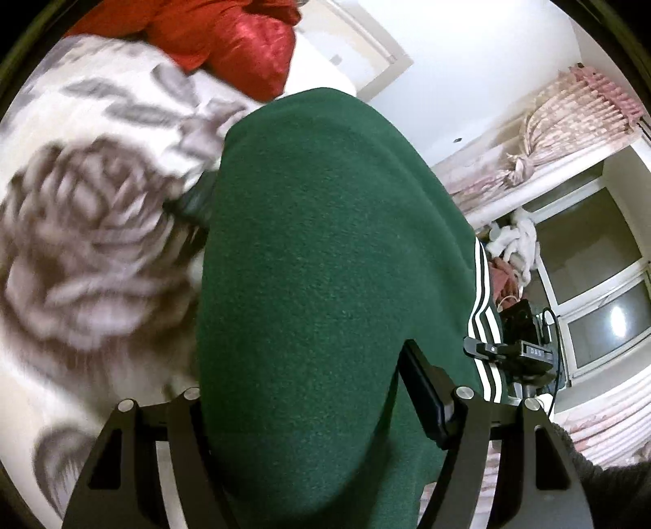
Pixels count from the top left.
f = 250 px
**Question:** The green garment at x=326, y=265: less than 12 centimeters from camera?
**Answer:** yes

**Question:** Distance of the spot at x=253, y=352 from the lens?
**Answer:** It's roughly 7.1 centimeters from the lens.

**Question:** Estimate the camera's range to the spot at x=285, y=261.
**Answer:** Close to 8.4 centimeters.

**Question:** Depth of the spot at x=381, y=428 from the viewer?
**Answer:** I'd estimate 8.1 centimeters.

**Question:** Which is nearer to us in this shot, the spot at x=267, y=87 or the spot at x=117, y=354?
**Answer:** The nearer one is the spot at x=117, y=354.

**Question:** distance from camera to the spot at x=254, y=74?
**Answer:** Estimated at 54.6 centimeters.

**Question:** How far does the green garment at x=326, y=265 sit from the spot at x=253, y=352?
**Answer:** 3.8 centimeters

